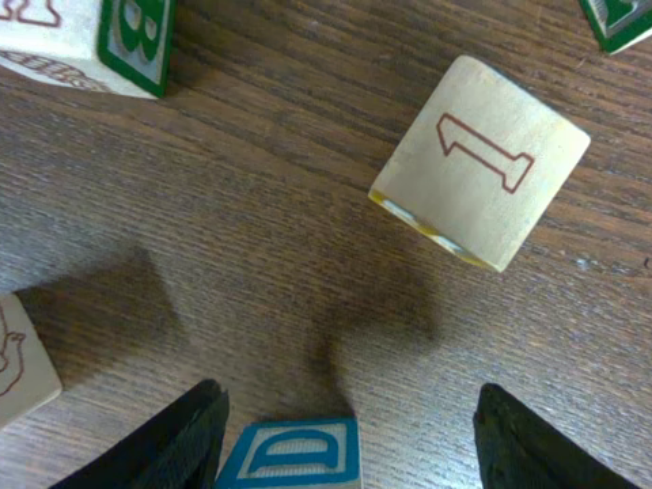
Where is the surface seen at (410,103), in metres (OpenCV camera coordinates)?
(0.022, -0.036, 0.113)

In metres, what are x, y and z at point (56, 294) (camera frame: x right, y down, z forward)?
(-0.071, 0.013, 0.120)

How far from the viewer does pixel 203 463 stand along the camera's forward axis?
85mm

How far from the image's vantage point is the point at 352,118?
0.375 feet

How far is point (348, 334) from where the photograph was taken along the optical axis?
0.12 m

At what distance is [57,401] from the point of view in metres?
0.12

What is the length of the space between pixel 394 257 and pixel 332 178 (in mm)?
26

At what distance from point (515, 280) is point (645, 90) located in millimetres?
60

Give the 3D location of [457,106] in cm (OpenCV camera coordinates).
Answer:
(2.5, -2.6, 8.2)

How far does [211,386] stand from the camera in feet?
0.30

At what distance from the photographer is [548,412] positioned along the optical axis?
0.11m

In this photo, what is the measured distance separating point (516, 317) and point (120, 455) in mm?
95

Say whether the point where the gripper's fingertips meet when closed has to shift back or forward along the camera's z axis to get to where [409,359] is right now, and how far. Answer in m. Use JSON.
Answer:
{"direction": "forward", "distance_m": 0.021}

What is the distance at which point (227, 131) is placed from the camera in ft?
0.38

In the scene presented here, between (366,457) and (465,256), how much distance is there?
61mm

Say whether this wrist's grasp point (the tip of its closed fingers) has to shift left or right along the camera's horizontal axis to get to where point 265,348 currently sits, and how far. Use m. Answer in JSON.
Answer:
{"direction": "left", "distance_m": 0.020}

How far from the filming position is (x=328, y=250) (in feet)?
0.38

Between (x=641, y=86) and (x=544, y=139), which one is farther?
(x=641, y=86)

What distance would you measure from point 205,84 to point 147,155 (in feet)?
0.08

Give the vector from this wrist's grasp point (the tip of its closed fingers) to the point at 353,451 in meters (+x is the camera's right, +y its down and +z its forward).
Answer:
(0.002, 0.012, 0.004)

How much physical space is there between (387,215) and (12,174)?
0.10 m

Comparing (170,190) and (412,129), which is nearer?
(412,129)

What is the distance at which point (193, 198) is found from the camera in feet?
0.39

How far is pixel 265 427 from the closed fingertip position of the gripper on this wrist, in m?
0.03
